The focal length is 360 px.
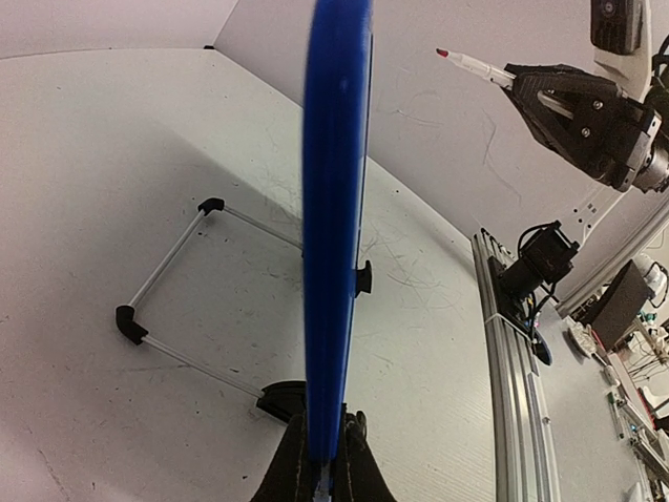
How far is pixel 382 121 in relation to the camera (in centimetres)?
71.8

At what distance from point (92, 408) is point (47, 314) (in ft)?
0.208

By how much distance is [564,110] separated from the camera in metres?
0.195

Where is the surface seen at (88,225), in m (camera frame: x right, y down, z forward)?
(-0.182, -0.018, 0.222)

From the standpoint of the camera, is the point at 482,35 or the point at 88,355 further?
the point at 482,35

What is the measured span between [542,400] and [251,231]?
17.00 inches

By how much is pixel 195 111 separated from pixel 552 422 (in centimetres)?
66.2

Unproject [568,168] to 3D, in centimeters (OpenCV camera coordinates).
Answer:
(50.1, -17.3, 63.8)

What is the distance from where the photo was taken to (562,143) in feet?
0.652

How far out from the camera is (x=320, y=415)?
0.066 m

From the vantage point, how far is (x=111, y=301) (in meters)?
0.198

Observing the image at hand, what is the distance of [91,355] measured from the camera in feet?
0.546

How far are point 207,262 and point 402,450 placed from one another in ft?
0.707

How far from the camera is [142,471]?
142 mm

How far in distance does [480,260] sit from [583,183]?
307 mm

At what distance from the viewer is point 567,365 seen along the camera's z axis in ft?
1.940

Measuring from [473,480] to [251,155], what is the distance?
438 mm

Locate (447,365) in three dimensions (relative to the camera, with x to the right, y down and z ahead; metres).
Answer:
(0.124, 0.125, 0.363)

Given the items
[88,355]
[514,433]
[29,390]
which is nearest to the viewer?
[29,390]

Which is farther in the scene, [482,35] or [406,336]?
[482,35]

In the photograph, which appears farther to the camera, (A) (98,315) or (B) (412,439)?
(B) (412,439)

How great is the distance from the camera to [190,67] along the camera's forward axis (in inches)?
21.18

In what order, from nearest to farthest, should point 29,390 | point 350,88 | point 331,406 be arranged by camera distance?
point 350,88, point 331,406, point 29,390
